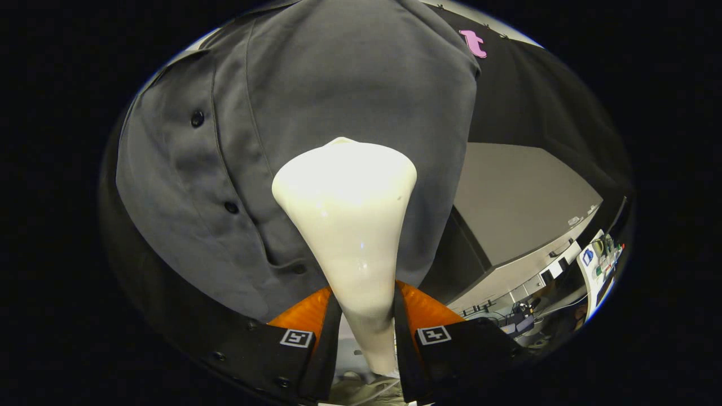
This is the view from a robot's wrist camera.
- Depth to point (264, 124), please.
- ~0.10 m
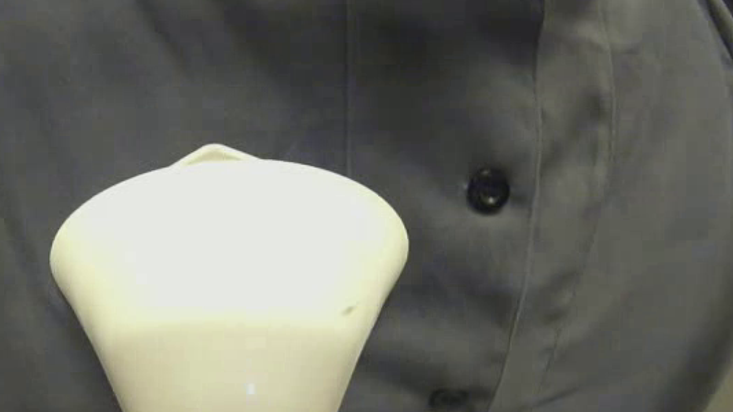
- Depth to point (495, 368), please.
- ~0.18 m
